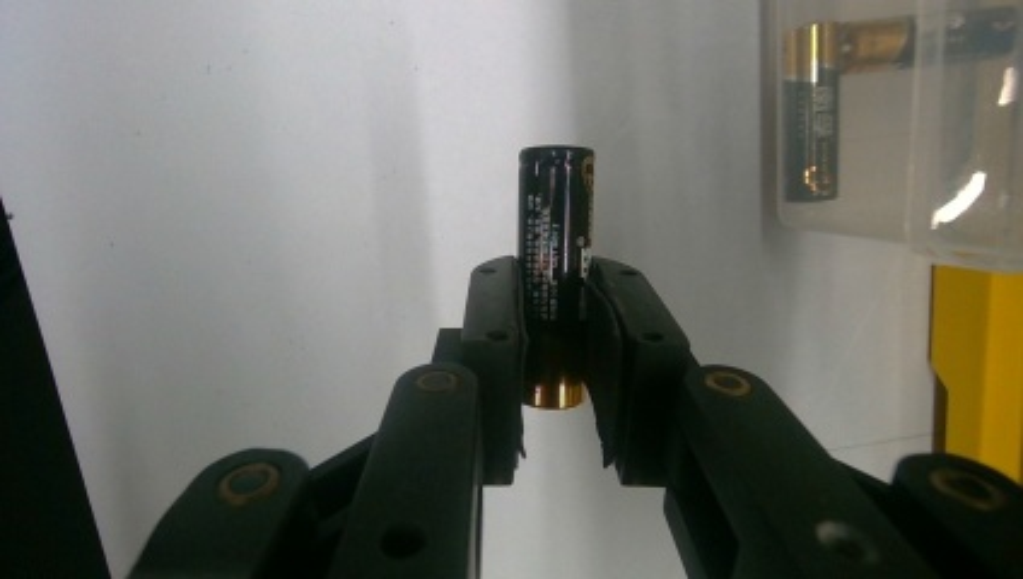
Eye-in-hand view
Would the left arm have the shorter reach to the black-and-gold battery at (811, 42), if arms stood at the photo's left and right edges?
no
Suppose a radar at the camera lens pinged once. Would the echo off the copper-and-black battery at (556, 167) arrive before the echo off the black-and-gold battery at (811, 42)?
yes
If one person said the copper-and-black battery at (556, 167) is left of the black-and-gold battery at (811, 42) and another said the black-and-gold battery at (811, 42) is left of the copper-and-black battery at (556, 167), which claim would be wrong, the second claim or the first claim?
the second claim
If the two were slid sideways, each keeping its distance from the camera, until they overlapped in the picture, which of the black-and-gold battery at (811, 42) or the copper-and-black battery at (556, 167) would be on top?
the copper-and-black battery
